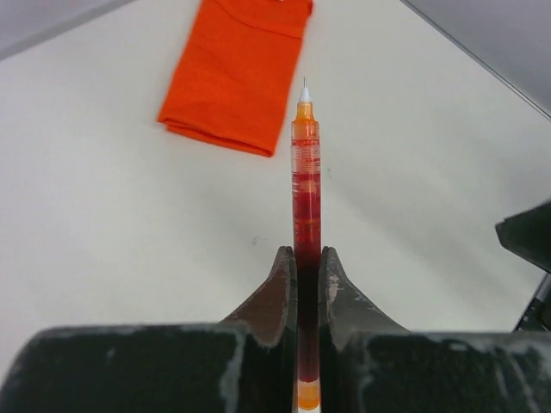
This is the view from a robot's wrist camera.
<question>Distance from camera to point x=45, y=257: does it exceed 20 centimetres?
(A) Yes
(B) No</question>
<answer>(A) Yes</answer>
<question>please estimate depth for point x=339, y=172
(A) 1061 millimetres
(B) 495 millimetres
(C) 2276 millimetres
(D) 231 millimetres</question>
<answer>(B) 495 millimetres</answer>
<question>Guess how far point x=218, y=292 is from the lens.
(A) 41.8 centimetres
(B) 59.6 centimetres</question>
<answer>(A) 41.8 centimetres</answer>
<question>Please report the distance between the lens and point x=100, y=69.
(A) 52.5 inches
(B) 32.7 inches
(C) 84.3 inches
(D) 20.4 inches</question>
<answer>(D) 20.4 inches</answer>
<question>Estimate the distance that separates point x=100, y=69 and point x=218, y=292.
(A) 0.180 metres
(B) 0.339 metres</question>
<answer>(B) 0.339 metres</answer>
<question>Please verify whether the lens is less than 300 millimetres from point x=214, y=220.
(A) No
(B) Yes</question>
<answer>(A) No</answer>
